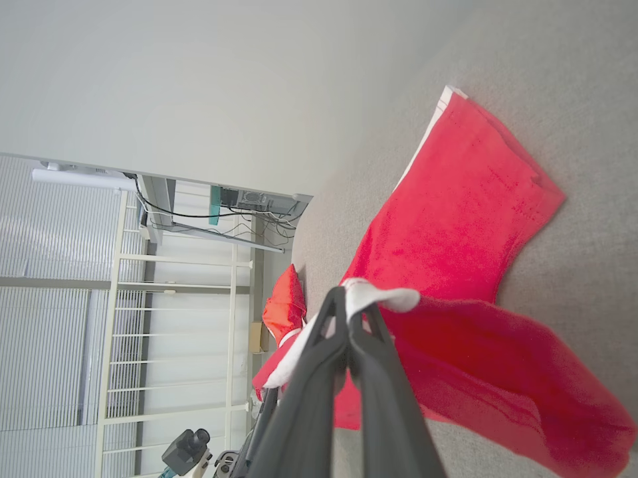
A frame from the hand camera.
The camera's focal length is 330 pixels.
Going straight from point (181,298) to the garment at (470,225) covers 6.8 feet.
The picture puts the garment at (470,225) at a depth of 0.8 feet.
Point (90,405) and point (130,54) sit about 6.6 feet from each other.
